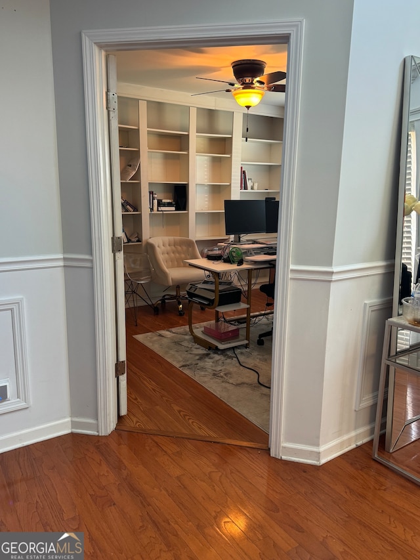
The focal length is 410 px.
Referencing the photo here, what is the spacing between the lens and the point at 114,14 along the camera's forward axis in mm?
2031

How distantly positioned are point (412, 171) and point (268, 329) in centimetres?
249

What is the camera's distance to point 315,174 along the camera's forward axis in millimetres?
1986

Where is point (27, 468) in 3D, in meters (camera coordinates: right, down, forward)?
(-0.96, 0.99, 2.16)

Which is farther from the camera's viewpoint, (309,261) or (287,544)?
(309,261)

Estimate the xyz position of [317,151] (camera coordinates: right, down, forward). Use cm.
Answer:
(51, -61, 196)

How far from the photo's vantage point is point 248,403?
2.86 meters

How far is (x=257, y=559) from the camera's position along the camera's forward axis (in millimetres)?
1633

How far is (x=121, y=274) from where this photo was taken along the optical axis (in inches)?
96.3

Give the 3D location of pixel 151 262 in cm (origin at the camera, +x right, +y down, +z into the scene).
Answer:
(-70, -21, 494)

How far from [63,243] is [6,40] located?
103 cm

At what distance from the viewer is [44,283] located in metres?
2.31

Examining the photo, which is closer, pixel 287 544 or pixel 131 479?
pixel 287 544

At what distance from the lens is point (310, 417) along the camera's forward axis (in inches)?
87.0

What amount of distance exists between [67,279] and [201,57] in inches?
94.7

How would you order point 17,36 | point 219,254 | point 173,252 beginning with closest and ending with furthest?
point 17,36 < point 219,254 < point 173,252

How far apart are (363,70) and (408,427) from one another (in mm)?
2014

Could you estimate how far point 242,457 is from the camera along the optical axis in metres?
2.29

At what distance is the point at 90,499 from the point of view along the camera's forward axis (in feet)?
6.41

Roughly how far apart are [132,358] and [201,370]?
645 millimetres

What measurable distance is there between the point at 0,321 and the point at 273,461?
166 centimetres

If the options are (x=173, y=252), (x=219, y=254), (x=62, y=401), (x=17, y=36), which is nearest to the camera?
(x=17, y=36)

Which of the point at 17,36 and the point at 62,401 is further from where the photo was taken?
the point at 62,401
